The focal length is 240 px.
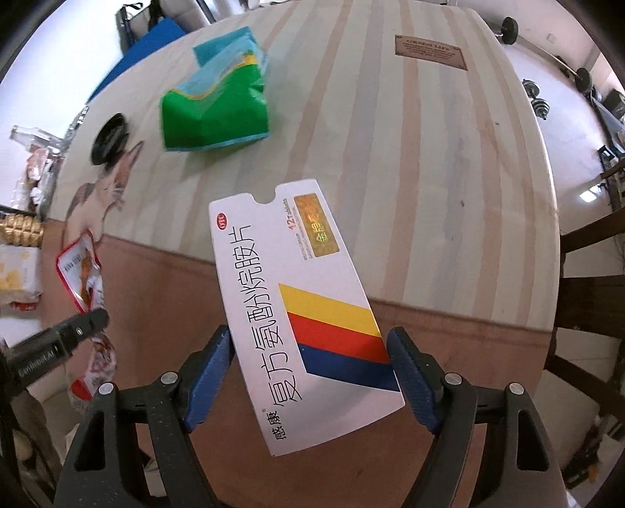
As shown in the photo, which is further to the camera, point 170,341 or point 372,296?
point 170,341

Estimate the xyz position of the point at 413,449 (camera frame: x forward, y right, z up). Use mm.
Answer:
(128, 76, -136)

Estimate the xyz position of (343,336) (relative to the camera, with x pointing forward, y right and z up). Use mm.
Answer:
(102, 15, -31)

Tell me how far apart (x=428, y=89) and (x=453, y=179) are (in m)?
0.09

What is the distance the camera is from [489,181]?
0.443 feet

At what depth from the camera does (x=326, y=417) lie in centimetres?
8.9

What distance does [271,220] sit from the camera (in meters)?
0.12

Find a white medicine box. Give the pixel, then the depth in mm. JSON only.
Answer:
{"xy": [293, 296], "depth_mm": 107}

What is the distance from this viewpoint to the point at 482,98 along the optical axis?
138mm

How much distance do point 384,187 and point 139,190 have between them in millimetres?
259

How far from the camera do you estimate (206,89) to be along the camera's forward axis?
13.9cm

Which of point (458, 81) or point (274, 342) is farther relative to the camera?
point (458, 81)

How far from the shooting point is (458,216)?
14.0 cm

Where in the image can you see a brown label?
(429, 51)

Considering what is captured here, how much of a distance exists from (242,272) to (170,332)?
0.439 ft

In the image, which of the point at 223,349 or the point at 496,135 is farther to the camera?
the point at 496,135

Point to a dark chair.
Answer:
[586, 312]

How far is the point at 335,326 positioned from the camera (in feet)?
0.34

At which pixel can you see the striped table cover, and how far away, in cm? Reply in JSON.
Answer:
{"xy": [410, 176], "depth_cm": 15.0}

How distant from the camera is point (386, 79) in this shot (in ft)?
0.53

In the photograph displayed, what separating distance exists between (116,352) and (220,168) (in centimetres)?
24.4
